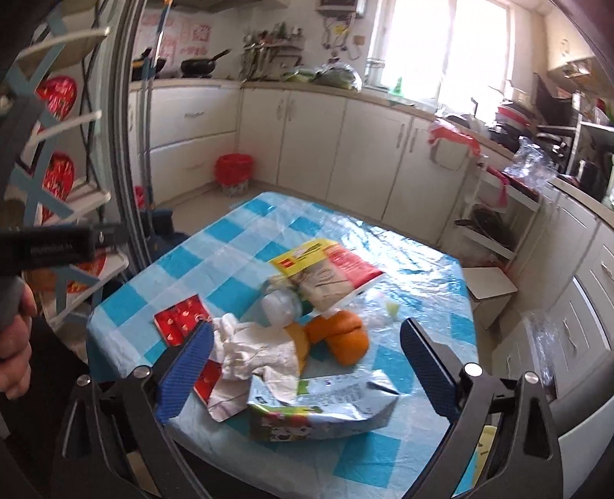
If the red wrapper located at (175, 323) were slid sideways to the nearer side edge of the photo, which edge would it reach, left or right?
left
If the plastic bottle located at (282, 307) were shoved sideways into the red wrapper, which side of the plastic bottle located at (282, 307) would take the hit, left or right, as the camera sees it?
left
